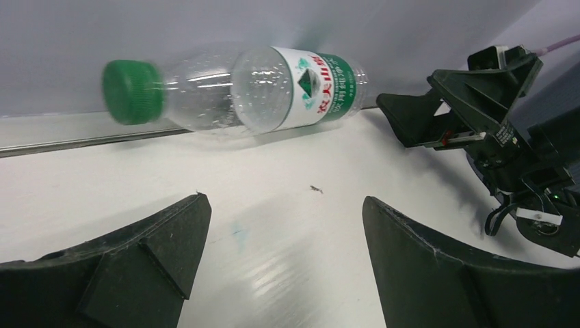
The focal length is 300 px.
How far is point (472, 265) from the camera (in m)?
0.063
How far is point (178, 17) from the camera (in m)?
0.169
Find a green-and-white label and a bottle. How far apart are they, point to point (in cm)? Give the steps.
Green-and-white label: pixel (323, 74), depth ≈ 22.8 cm
Bottle: pixel (238, 90), depth ≈ 16.9 cm
Difference across the image ≈ 6.1 cm
Depth difference = 22.8 - 16.9 = 5.9 cm
Straight-line distance = √(difference across the image² + depth difference²) = √(6.1² + 5.9²) = 8.5 cm
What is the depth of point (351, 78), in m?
0.256
